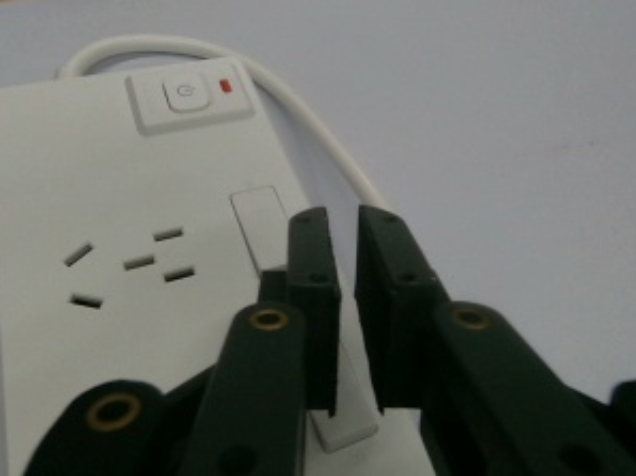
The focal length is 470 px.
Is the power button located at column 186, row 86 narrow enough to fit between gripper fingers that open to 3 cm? yep
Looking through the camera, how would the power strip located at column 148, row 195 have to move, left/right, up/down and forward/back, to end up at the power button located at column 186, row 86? right: 0.6 cm; up: 3.8 cm; forward: 2.3 cm
